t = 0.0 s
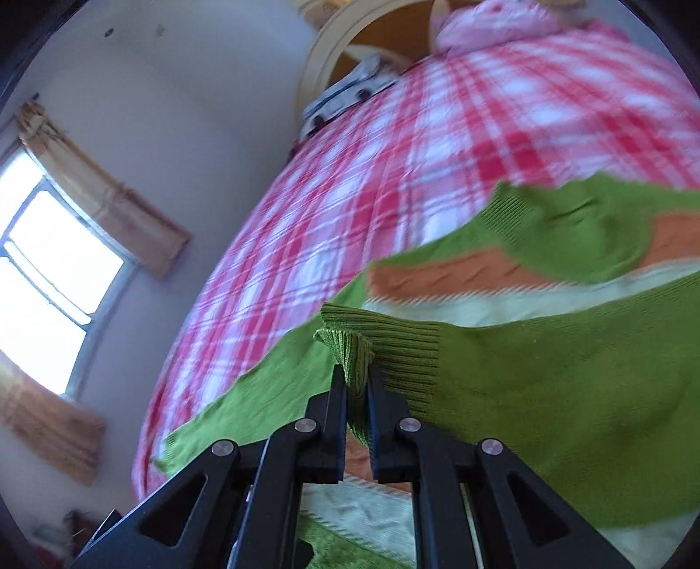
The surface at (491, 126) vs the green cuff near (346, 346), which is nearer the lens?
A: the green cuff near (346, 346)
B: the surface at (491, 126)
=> A: the green cuff near (346, 346)
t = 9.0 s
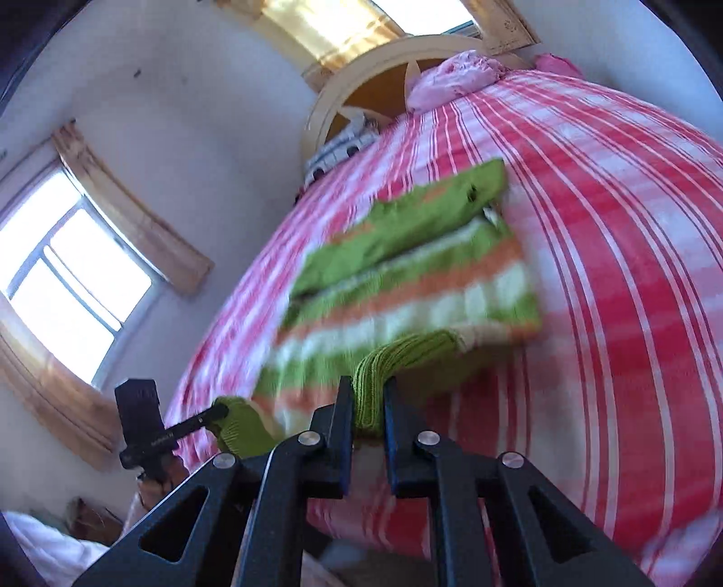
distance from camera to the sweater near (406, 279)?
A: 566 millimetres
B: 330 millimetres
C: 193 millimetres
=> B: 330 millimetres
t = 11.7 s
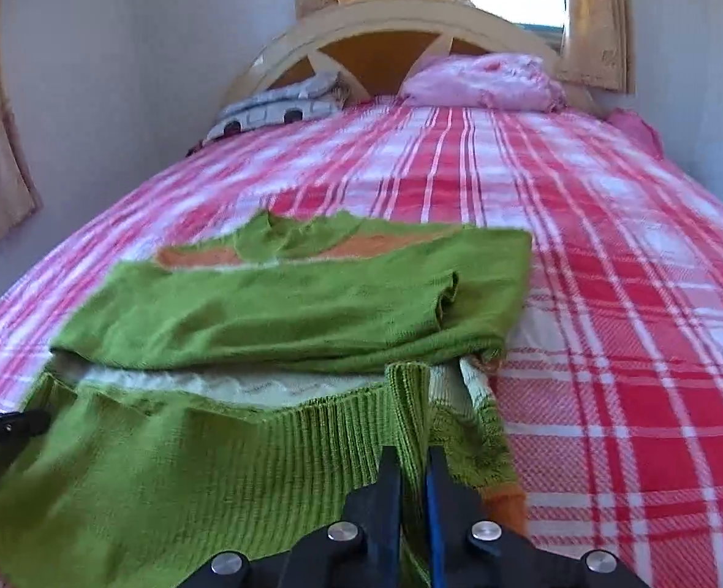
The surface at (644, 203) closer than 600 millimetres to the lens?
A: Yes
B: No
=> A: Yes
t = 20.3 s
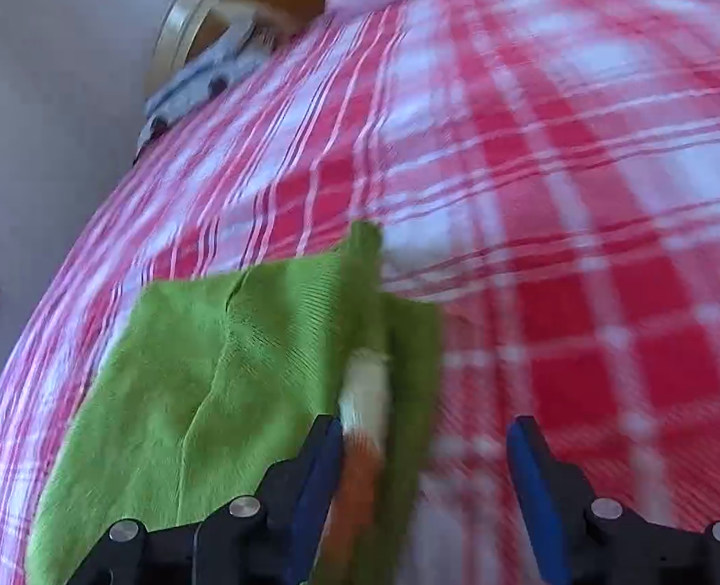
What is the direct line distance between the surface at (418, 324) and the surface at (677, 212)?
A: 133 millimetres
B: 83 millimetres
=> A: 133 millimetres
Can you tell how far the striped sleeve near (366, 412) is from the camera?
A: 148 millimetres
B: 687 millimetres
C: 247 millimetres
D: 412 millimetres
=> A: 148 millimetres
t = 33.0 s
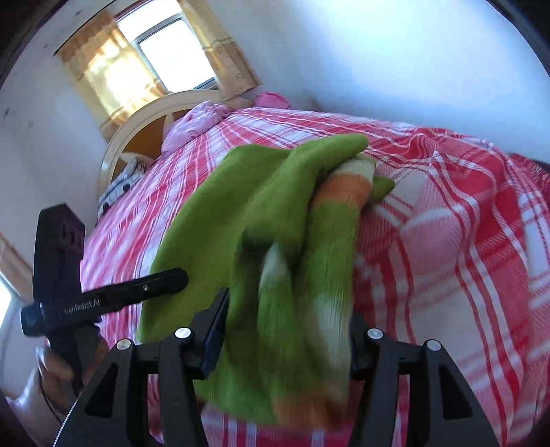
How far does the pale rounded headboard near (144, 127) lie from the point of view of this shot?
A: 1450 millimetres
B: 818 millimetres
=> A: 1450 millimetres
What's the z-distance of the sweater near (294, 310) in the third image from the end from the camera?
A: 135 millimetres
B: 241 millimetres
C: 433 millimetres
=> B: 241 millimetres
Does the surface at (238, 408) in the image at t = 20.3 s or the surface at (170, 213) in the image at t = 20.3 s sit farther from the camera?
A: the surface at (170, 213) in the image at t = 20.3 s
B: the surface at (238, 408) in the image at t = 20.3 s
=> A: the surface at (170, 213) in the image at t = 20.3 s
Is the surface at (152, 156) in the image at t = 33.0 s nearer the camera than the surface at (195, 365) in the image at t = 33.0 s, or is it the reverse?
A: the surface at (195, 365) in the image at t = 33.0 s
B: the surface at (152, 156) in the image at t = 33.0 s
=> A: the surface at (195, 365) in the image at t = 33.0 s
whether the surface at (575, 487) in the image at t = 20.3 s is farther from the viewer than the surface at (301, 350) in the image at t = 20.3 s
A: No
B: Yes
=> A: No
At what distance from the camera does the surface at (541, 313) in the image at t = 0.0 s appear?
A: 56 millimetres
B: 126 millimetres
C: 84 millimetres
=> B: 126 millimetres
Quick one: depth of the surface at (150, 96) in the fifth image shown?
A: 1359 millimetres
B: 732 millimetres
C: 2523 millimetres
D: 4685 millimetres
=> A: 1359 millimetres
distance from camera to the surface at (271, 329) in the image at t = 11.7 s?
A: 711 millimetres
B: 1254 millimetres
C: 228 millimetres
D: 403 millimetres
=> C: 228 millimetres
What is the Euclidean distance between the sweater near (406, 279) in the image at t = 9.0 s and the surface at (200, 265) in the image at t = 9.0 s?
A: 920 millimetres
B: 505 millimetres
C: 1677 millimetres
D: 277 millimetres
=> C: 1677 millimetres
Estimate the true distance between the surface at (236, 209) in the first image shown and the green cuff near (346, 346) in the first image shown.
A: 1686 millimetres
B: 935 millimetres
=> A: 1686 millimetres
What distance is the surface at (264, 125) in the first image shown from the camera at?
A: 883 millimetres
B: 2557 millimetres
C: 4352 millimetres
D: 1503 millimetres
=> D: 1503 millimetres
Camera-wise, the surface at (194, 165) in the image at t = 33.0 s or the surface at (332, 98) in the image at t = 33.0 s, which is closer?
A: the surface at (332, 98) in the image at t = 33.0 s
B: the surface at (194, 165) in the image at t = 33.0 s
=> B: the surface at (194, 165) in the image at t = 33.0 s
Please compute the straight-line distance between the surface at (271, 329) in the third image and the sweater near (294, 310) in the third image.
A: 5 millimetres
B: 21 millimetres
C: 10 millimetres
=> B: 21 millimetres
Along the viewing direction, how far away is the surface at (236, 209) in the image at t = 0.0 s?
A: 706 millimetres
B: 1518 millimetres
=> B: 1518 millimetres
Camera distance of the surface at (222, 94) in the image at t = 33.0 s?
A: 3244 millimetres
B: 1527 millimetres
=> B: 1527 millimetres
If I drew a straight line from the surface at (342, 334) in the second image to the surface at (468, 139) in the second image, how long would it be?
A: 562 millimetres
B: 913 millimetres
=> A: 562 millimetres
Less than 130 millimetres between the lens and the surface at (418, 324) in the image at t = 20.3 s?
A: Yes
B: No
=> B: No
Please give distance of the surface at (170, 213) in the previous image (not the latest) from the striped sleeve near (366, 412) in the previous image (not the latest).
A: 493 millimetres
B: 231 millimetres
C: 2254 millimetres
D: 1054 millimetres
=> A: 493 millimetres
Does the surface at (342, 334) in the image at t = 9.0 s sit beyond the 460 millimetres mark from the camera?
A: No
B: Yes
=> A: No
